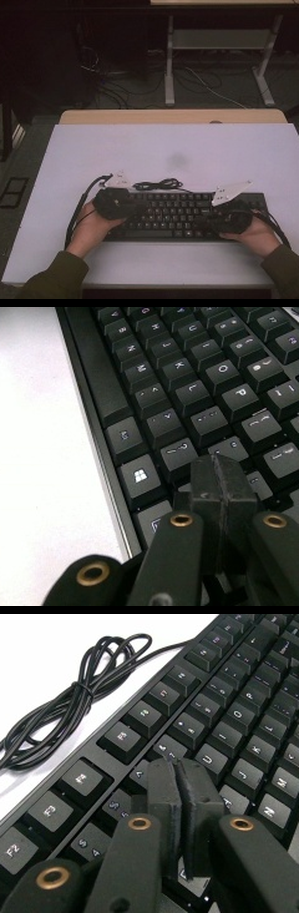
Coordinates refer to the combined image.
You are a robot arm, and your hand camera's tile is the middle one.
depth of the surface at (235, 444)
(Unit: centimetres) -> 11.4
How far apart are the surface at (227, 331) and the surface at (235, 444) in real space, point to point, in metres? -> 0.073
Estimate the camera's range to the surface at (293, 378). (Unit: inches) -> 4.9
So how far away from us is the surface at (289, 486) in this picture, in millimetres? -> 102
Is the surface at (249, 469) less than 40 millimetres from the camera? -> no
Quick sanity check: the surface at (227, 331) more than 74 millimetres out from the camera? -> yes
